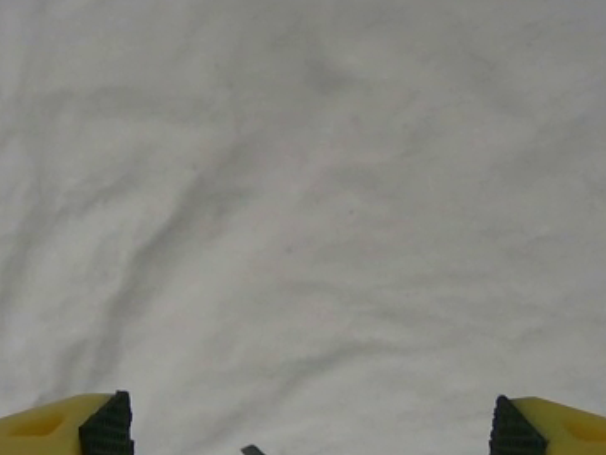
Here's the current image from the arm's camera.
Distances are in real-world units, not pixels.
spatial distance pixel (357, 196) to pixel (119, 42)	8 centimeters
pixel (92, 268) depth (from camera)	22 centimeters
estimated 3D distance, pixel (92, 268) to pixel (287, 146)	8 centimeters
